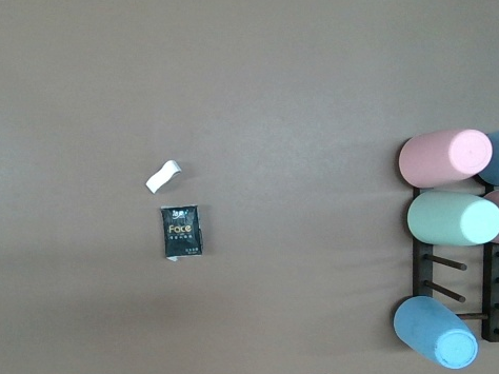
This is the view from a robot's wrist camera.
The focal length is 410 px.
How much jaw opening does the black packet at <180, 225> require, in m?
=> Looks like 0.052 meters.
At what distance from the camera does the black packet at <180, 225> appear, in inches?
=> Around 23.2 inches.
